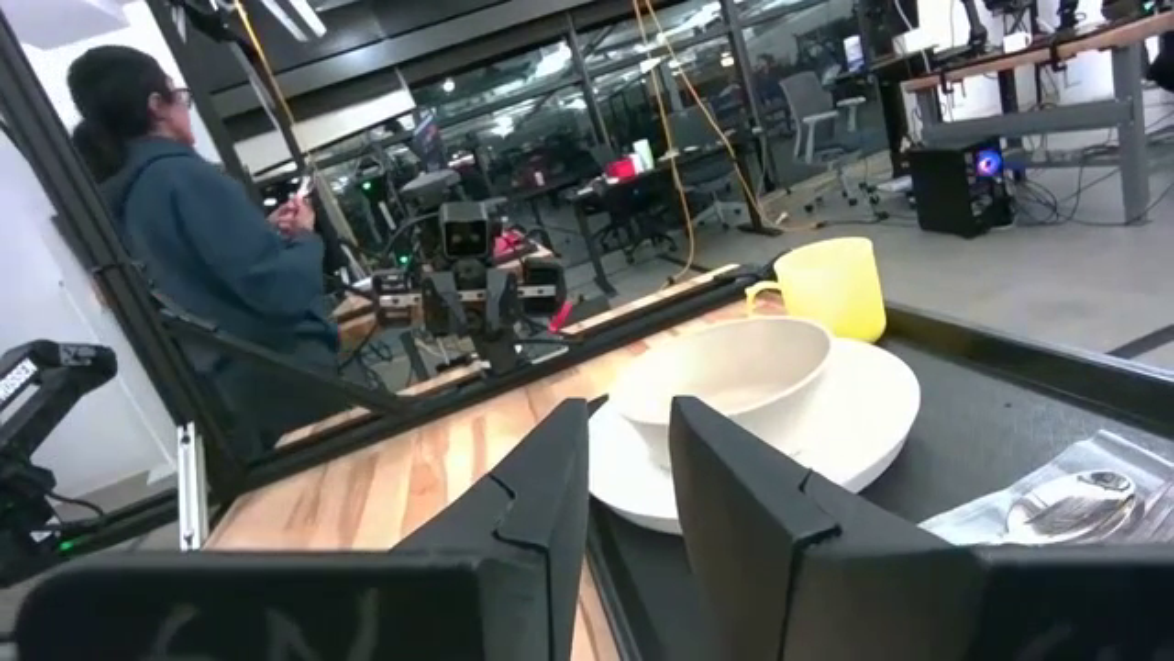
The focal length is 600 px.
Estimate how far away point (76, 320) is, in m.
2.71
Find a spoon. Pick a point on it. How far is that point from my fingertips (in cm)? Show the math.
Where the fingertips would meet: pixel (640, 429), depth ≈ 10.9 cm
Spoon: pixel (1070, 505), depth ≈ 30.3 cm
Ahead = object depth - fingertip depth = 30.3 - 10.9 = 19.4 cm
Right of the fingertips ≈ 24.0 cm
Down from the fingertips ≈ 7.3 cm
Straight-line distance = sqrt(ahead^2 + right^2 + down^2) = sqrt(19.4^2 + 24.0^2 + 7.3^2) = 31.7 cm
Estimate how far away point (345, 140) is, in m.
4.11
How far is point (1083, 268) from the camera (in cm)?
223.7
